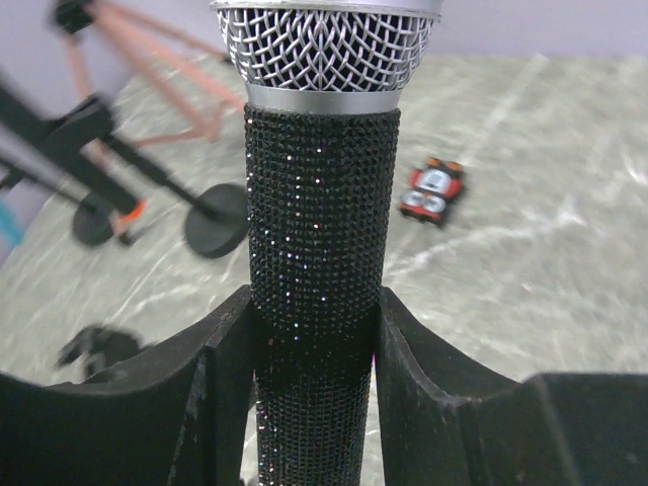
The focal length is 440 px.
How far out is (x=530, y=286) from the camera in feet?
1.27

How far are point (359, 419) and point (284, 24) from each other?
111 mm

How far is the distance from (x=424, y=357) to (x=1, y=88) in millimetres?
437

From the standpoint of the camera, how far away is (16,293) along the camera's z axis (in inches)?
29.18

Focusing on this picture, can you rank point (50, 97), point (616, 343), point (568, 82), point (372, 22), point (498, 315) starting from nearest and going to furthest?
point (372, 22), point (616, 343), point (498, 315), point (568, 82), point (50, 97)

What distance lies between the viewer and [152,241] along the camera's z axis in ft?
2.11

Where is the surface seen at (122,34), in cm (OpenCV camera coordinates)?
(-20.7, -21.4, 45.1)

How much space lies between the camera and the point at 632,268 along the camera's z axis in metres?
0.36

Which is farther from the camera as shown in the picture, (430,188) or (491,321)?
(430,188)

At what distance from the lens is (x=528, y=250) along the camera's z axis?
0.40 metres

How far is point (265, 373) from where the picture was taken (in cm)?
12.6

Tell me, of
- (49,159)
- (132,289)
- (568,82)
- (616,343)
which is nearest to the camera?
(616,343)

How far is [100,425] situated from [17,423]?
0.01m

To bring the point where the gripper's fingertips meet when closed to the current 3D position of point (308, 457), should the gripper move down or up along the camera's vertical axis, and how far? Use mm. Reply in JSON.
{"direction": "down", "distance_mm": 46}

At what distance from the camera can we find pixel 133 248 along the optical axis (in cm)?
65.7

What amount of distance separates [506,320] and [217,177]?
17.37 inches

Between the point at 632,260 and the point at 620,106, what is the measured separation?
0.539 feet

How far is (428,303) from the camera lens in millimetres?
422

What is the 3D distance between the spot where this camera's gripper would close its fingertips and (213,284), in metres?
0.43

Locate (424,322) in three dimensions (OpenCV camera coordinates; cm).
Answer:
(9.6, 7.5, 41.5)

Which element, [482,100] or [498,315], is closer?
[498,315]

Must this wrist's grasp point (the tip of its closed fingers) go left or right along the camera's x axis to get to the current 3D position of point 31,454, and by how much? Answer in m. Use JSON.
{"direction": "left", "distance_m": 0.023}

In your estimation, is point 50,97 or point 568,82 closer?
point 568,82

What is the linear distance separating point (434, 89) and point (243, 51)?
19.29 inches

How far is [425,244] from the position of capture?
0.45m

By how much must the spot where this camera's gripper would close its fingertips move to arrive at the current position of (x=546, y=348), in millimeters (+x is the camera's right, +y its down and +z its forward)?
(188, 70, 211)

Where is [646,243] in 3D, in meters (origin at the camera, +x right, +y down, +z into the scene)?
(0.272, 0.000, 0.361)
